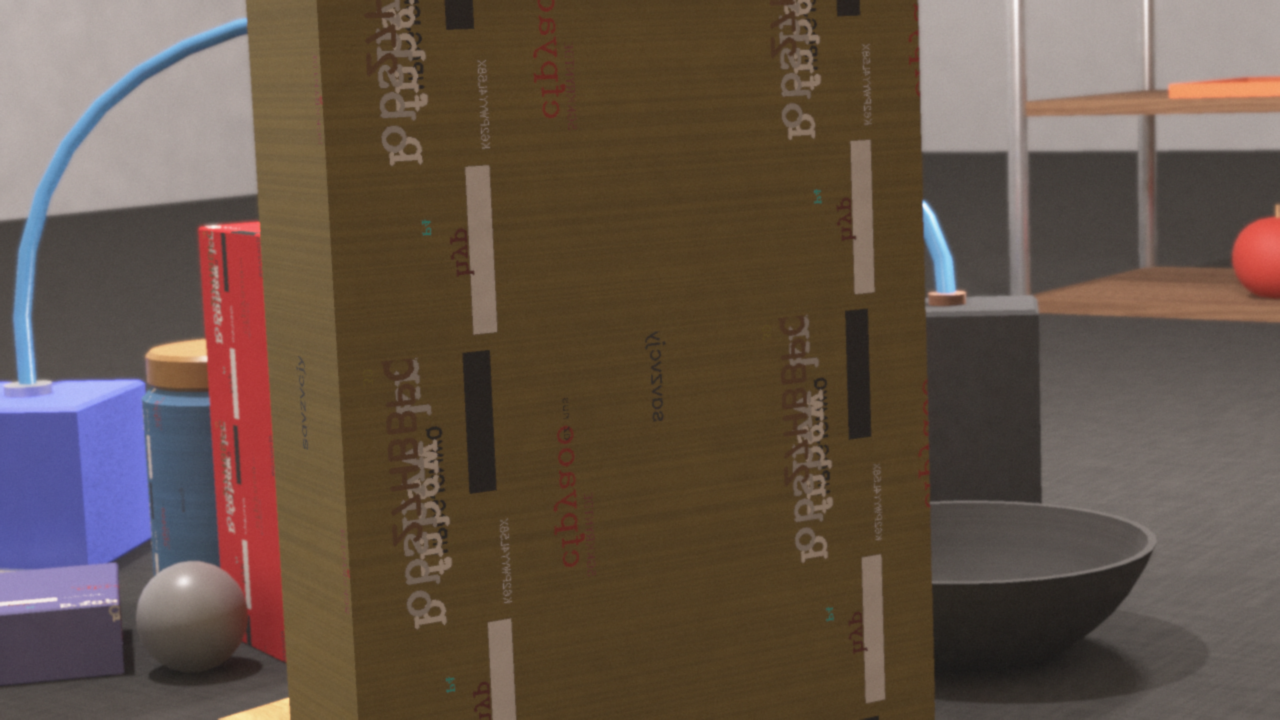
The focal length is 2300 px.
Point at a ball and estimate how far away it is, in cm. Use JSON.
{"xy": [192, 616], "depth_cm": 87.5}
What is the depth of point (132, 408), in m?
1.12
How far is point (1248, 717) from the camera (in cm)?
78.4
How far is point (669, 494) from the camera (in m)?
0.66
